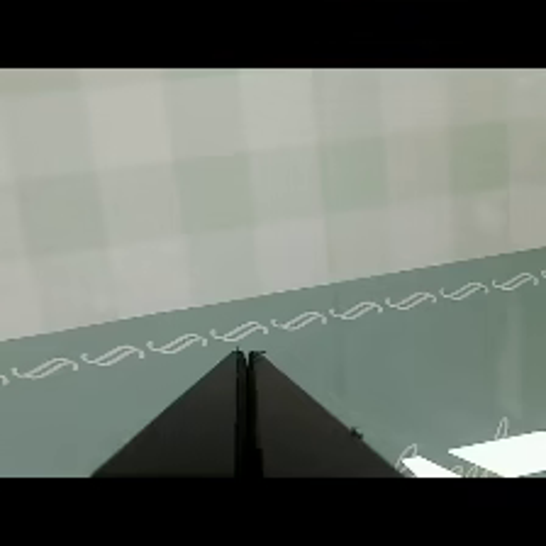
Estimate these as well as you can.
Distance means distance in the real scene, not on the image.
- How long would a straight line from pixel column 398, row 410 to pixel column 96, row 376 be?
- ~18.1 cm
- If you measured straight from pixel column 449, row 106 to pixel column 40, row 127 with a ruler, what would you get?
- ~22.3 cm
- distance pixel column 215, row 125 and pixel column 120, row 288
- ~9.9 cm
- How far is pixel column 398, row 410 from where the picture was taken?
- ~35.8 cm
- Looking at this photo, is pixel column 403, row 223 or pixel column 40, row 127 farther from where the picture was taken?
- Pixel column 403, row 223
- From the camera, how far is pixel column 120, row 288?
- ~30.9 cm
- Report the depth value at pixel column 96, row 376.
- ~31.4 cm
